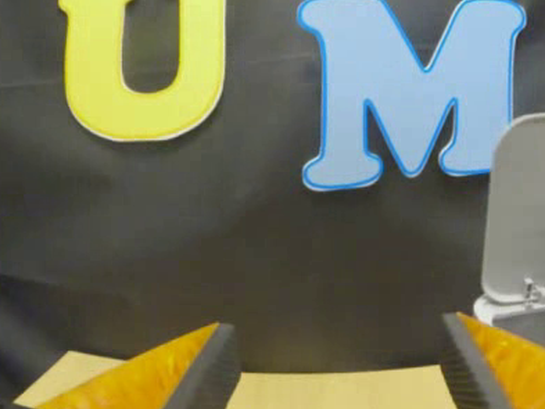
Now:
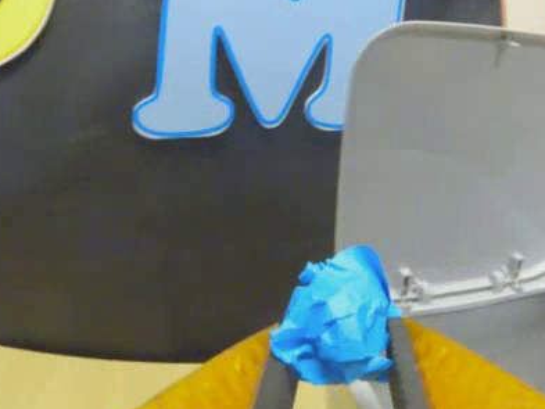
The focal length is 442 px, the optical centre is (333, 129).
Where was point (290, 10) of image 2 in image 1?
[423, 81]
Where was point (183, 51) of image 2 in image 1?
[341, 121]
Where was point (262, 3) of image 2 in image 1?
[400, 77]
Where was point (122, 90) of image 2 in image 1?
[289, 152]
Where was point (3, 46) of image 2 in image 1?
[182, 119]
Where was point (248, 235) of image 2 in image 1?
[398, 264]
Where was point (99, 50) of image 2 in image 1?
[268, 120]
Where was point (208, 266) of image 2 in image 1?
[364, 291]
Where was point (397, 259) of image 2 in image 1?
[523, 274]
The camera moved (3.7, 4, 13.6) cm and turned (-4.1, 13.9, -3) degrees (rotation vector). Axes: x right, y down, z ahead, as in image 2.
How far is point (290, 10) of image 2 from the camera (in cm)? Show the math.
Match in image 1: (423, 81)
Lens distortion: too large to triangulate
Depth ≈ 55.5 cm
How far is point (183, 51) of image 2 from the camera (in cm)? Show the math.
Match in image 1: (341, 121)
Lens distortion: too large to triangulate
Depth ≈ 51.8 cm
